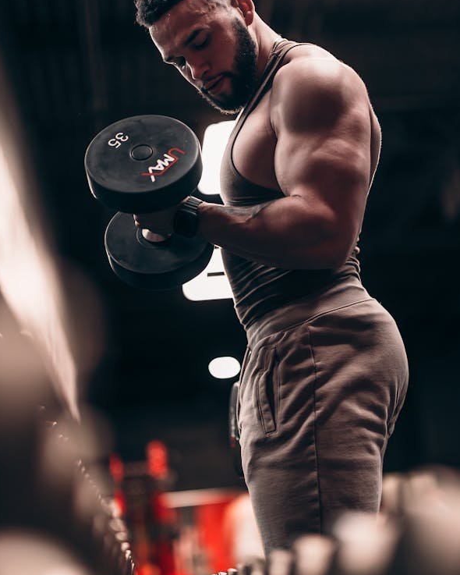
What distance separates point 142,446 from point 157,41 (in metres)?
9.44

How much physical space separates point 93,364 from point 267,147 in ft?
26.6

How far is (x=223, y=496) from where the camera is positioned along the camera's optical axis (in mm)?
10459

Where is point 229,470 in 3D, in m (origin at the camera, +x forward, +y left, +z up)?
(10.71, 0.00, -2.78)

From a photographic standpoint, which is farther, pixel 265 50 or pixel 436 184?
pixel 436 184

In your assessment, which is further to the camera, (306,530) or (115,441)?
(115,441)

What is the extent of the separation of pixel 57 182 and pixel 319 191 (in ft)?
15.9

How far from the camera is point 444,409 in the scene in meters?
9.74

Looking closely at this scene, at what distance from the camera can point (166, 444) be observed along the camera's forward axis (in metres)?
10.6

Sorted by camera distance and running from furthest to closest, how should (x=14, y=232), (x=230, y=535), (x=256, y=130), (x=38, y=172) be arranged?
(x=230, y=535), (x=38, y=172), (x=14, y=232), (x=256, y=130)

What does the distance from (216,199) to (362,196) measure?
4.27 m

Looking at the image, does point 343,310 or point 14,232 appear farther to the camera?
point 14,232

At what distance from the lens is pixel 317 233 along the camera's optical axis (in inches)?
49.2

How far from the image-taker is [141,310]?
8240 millimetres

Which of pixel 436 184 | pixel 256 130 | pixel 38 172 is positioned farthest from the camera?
pixel 436 184

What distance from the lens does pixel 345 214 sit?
1268mm

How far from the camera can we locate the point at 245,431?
136 cm

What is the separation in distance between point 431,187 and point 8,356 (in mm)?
5942

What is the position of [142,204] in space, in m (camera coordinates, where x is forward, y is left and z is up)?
(1.38, 0.17, 0.16)

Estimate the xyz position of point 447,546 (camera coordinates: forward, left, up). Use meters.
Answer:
(0.36, -0.11, -0.13)

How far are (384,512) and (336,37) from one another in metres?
4.51

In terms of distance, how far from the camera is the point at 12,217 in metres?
4.28

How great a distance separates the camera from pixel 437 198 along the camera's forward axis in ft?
22.4
